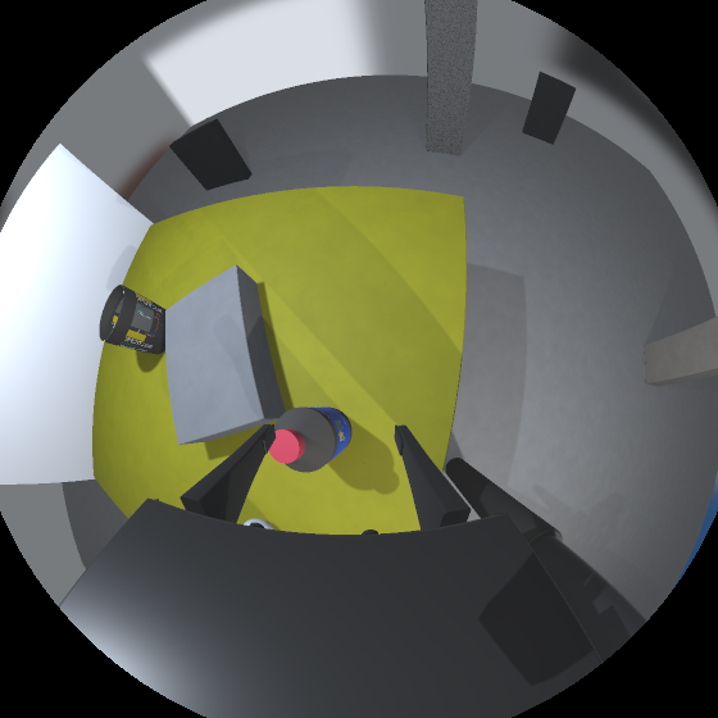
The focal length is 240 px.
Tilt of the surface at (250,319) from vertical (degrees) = 0
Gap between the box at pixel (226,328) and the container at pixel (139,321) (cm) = 4.7
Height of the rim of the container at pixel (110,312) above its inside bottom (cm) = 14.4
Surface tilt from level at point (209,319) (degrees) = 0
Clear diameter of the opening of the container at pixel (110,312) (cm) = 11.2
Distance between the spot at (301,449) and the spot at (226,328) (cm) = 22.0
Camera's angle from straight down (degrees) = 14
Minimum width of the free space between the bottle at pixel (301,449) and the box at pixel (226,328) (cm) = 3.2
